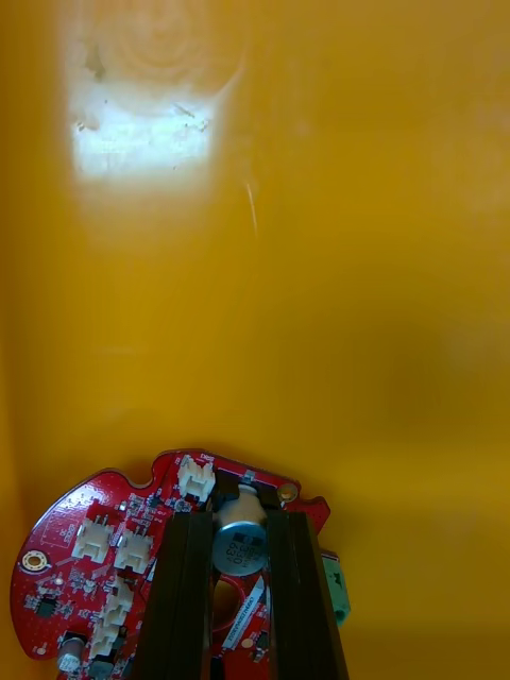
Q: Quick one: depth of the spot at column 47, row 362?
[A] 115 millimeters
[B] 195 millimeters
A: A
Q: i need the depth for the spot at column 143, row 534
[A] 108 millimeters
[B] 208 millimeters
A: A
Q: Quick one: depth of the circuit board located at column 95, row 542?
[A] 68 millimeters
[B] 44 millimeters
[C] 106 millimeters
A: C
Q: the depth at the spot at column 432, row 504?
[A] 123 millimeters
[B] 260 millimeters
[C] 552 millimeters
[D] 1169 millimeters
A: A
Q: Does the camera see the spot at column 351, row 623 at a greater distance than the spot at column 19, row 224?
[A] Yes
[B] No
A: A
